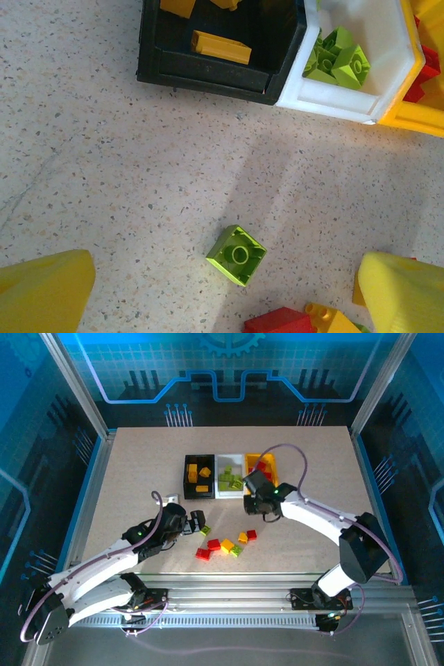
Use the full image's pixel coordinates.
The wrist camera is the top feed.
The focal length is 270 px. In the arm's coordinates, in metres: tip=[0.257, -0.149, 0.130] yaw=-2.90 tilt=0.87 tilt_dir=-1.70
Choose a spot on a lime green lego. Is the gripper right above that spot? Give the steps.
Lime green lego: at (236, 254)
Spot straight below the gripper: (163, 259)
Gap right in the picture: about 0.051 m
Gap up in the picture: about 0.004 m
Picture right, in the arm's axes = (cos(yaw), sin(yaw)) = (cos(-2.90), sin(-2.90)) = (-0.971, -0.239)
Picture up, in the arm's axes = (-sin(yaw), cos(yaw)) = (0.239, -0.971)
Move = gap right * picture right + gap up * picture up = 0.051 * (-0.971, -0.239) + 0.004 * (0.239, -0.971) = (-0.049, -0.016) m
New position = tip + move = (0.257, -0.149) + (-0.049, -0.016) = (0.208, -0.165) m
Distance to move = sqrt((-0.049)^2 + (-0.016)^2) = 0.052 m
Lined up (within 0.02 m)? 0.052 >= 0.02, so no
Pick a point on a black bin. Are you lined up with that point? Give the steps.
Black bin: at (209, 78)
Spot straight below the gripper: (163, 259)
Gap right in the picture: about 0.019 m
Gap up in the picture: about 0.137 m
Picture right, in the arm's axes = (cos(yaw), sin(yaw)) = (cos(-2.90), sin(-2.90)) = (-0.971, -0.239)
Picture up, in the arm's axes = (-sin(yaw), cos(yaw)) = (0.239, -0.971)
Move = gap right * picture right + gap up * picture up = 0.019 * (-0.971, -0.239) + 0.137 * (0.239, -0.971) = (0.014, -0.138) m
New position = tip + move = (0.257, -0.149) + (0.014, -0.138) = (0.271, -0.287) m
Distance to move = sqrt(0.014^2 + (-0.138)^2) = 0.139 m
Lined up (within 0.02 m)? 0.139 >= 0.02, so no
